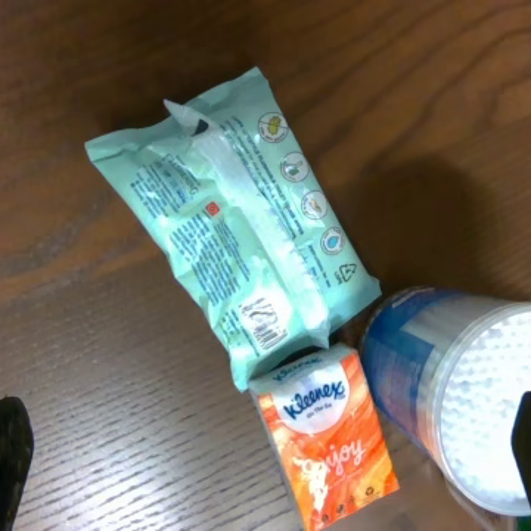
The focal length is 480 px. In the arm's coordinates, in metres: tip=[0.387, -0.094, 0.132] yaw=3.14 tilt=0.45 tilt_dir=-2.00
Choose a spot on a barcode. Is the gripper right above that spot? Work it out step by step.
Barcode: pixel (260, 316)
Where the gripper would land: (210, 334)
Offset right in the picture ≈ 0.022 m
Offset up in the picture ≈ 0.008 m
Picture right, in the arm's axes = (cos(yaw), sin(yaw)) = (cos(3.14), sin(3.14)) = (-1.000, 0.002)
Picture up, in the arm's axes = (-sin(yaw), cos(yaw)) = (-0.002, -1.000)
Move = offset right × picture right + offset up × picture up = 0.022 × (-1.000, 0.002) + 0.008 × (-0.002, -1.000) = (-0.022, -0.008) m
Goal = tip + move = (0.387, -0.094) + (-0.022, -0.008) = (0.365, -0.102) m
Length of the move = √((-0.022)² + (-0.008)²) = 0.023 m
Lined up (within 0.02 m)? 0.023 ≥ 0.02, so no
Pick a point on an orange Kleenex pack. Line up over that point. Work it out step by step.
Orange Kleenex pack: pixel (313, 393)
Where the gripper would land: (210, 334)
Offset right in the picture ≈ 0.045 m
Offset up in the picture ≈ -0.025 m
Picture right, in the arm's axes = (cos(yaw), sin(yaw)) = (cos(3.14), sin(3.14)) = (-1.000, 0.002)
Picture up, in the arm's axes = (-sin(yaw), cos(yaw)) = (-0.002, -1.000)
Move = offset right × picture right + offset up × picture up = 0.045 × (-1.000, 0.002) + (-0.025) × (-0.002, -1.000) = (-0.045, 0.025) m
Goal = tip + move = (0.387, -0.094) + (-0.045, 0.025) = (0.342, -0.069) m
Length of the move = √((-0.045)² + 0.025²) = 0.051 m
Lined up already (within 0.02 m)? 0.051 ≥ 0.02, so no
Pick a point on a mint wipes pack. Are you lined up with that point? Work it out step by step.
Mint wipes pack: pixel (207, 171)
Where the gripper would land: (210, 334)
Offset right in the picture ≈ -0.003 m
Offset up in the picture ≈ 0.071 m
Picture right, in the arm's axes = (cos(yaw), sin(yaw)) = (cos(3.14), sin(3.14)) = (-1.000, 0.002)
Picture up, in the arm's axes = (-sin(yaw), cos(yaw)) = (-0.002, -1.000)
Move = offset right × picture right + offset up × picture up = -0.003 × (-1.000, 0.002) + 0.071 × (-0.002, -1.000) = (0.003, -0.071) m
Goal = tip + move = (0.387, -0.094) + (0.003, -0.071) = (0.390, -0.165) m
Length of the move = √(0.003² + (-0.071)²) = 0.071 m
Lined up (within 0.02 m)? 0.071 ≥ 0.02, so no
